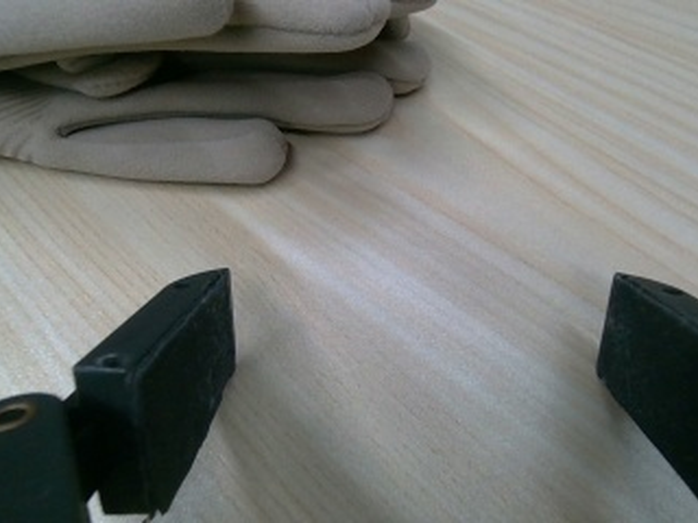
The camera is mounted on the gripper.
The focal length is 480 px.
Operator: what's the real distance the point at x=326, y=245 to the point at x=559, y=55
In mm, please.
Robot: 101
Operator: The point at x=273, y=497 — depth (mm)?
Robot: 93
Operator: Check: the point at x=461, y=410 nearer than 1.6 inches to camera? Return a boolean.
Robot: False
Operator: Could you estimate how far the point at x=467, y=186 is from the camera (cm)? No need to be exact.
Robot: 13
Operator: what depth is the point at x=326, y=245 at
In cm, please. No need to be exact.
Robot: 12
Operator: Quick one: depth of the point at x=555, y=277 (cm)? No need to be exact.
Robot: 11
